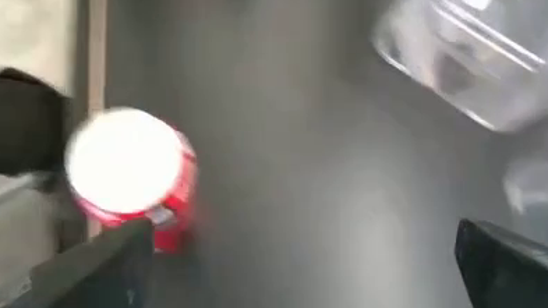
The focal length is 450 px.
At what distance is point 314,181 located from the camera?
0.36 metres

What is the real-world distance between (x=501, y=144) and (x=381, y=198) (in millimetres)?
116

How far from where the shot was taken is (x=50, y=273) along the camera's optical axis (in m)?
0.07

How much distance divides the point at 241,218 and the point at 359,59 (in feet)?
0.57

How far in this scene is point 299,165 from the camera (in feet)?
1.20

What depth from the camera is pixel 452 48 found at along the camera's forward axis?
0.36 m

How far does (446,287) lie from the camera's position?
342 millimetres

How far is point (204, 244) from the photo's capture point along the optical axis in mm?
340

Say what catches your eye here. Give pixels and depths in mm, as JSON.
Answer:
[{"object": "red can", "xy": [133, 181], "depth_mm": 224}]

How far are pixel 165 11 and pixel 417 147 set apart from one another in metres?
0.25

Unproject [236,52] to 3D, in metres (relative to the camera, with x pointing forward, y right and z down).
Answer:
(0.396, -0.033, -0.088)

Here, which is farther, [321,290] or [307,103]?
[307,103]

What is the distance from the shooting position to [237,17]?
1.336ft

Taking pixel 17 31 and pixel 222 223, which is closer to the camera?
pixel 222 223

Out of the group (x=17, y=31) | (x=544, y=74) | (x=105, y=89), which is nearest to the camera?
(x=544, y=74)

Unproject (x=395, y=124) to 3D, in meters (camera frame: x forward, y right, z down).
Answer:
(0.382, 0.101, -0.024)

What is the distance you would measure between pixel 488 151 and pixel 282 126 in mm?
173

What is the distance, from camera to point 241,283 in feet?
1.09
